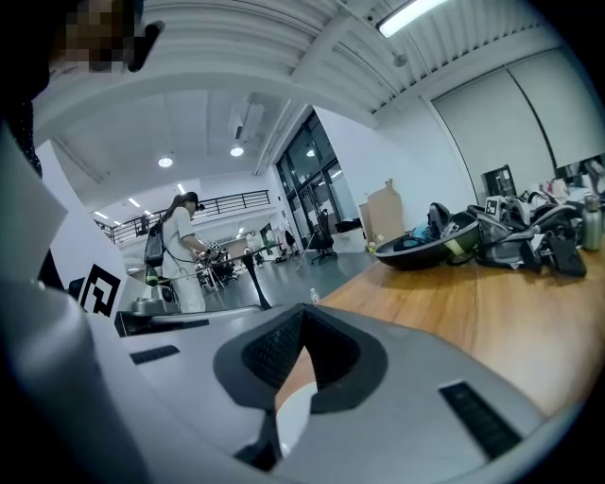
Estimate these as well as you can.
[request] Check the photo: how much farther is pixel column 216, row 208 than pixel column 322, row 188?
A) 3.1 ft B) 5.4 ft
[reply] A
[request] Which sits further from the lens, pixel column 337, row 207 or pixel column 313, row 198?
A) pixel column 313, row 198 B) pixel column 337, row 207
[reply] A
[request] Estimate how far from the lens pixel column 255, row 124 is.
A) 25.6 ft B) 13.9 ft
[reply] B
